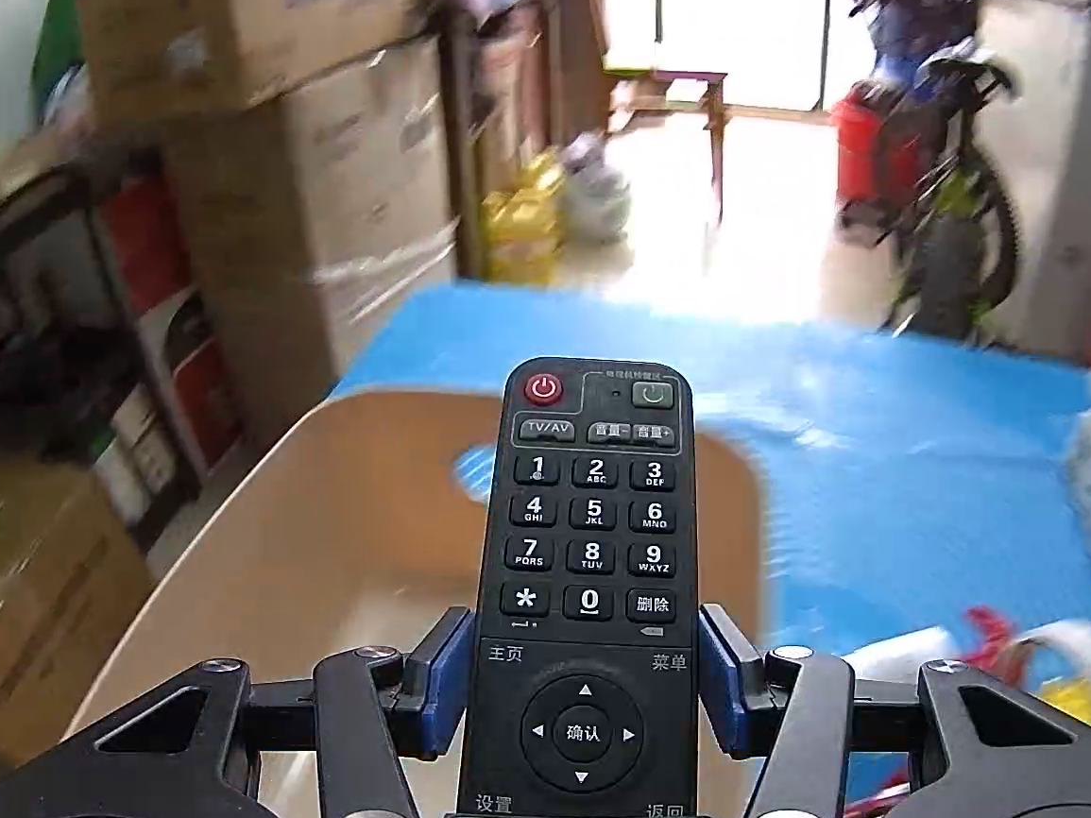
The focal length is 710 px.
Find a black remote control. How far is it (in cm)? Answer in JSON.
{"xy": [587, 688], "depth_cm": 11.6}
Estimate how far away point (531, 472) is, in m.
0.135
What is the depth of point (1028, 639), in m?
0.251
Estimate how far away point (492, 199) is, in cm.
141.0
